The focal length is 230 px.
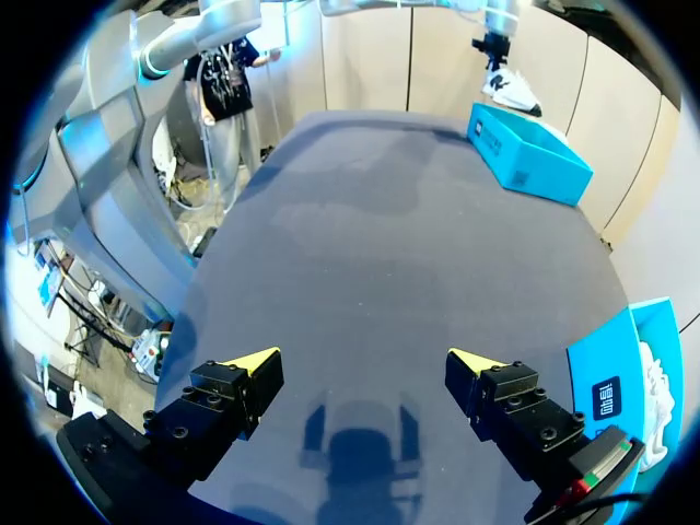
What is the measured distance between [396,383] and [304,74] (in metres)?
2.31

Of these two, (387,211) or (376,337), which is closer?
(376,337)

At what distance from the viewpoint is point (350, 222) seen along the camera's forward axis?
1.315 ft

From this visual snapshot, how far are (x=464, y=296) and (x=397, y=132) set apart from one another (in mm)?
598

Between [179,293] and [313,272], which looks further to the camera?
[179,293]

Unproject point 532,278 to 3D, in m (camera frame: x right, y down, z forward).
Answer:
(0.293, 0.016, 0.327)

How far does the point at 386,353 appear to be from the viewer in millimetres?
268

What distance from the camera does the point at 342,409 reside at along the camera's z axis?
0.23 meters

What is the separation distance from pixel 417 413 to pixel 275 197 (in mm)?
471

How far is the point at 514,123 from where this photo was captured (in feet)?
1.95

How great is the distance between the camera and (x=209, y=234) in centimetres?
96.5

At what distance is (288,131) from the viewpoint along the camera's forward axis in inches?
76.85

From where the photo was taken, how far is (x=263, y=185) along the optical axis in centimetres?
48.6

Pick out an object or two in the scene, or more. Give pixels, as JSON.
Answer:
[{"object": "held shoe", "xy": [509, 94]}]

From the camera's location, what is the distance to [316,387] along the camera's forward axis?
0.798 feet

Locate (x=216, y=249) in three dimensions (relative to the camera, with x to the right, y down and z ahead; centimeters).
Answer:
(-28.4, -3.6, 37.1)

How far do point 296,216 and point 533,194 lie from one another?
589 millimetres

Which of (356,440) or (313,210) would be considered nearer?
(356,440)
